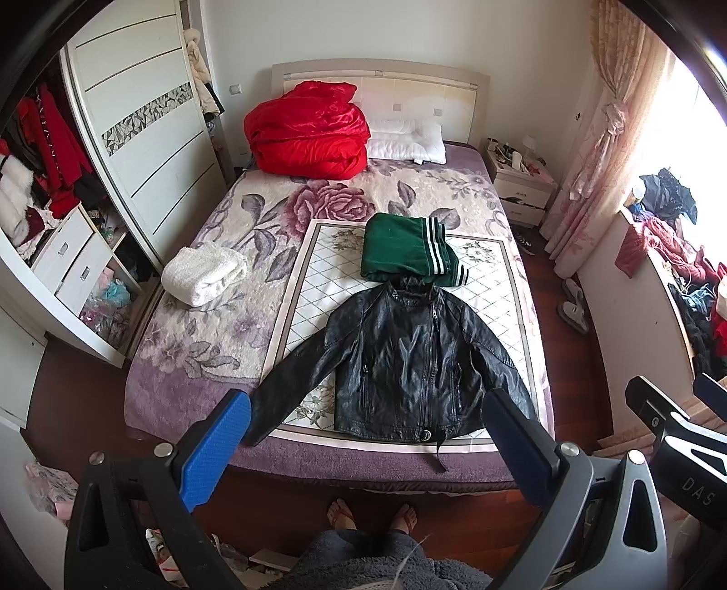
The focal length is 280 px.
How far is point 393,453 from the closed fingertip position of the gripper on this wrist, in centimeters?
60.0

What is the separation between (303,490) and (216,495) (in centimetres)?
38.7

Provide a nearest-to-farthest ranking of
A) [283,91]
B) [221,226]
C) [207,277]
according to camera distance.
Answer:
[207,277], [221,226], [283,91]

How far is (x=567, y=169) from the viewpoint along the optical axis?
1363 millimetres

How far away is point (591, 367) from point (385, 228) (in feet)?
4.525

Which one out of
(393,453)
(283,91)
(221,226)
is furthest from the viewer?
(283,91)

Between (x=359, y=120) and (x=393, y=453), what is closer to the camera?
(x=393, y=453)

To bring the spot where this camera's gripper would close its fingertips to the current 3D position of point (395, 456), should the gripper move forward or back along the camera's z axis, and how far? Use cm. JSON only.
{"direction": "forward", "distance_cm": 48.9}

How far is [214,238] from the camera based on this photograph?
1063mm

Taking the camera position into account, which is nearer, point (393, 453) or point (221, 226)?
point (393, 453)

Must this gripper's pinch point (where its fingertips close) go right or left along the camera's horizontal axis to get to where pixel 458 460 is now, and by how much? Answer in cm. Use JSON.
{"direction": "right", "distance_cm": 24.1}

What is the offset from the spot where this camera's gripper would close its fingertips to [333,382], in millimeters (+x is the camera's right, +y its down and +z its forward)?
(-83, 172, 603)

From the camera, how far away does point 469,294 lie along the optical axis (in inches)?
35.43

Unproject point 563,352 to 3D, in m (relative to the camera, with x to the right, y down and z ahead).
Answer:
(1.084, 0.251, 1.216)

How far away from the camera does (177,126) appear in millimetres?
1163

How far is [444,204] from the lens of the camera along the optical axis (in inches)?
46.77

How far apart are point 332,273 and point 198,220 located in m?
1.379

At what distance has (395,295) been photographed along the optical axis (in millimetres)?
884

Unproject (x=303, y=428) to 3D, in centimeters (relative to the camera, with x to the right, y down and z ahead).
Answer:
(-15.6, 31.5, 65.9)

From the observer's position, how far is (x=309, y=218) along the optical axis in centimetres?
112.3

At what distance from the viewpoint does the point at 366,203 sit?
1183 mm

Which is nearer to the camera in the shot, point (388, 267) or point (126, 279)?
point (388, 267)

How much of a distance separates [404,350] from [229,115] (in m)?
2.120

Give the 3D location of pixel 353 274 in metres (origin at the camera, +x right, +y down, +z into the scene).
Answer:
(-0.036, -0.109, 0.948)

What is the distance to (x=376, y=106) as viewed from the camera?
1429 mm

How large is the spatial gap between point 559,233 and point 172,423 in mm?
2173

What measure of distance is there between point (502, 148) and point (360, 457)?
193.9 cm
